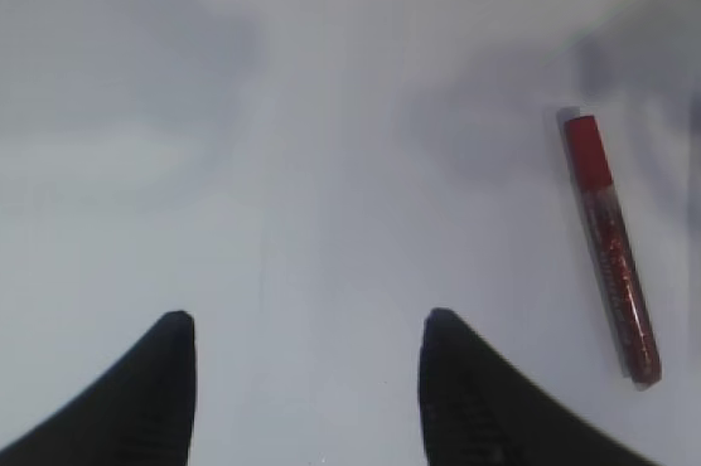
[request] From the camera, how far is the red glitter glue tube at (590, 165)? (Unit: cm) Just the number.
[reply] 27.5
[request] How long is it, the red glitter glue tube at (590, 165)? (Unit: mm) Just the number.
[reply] 126
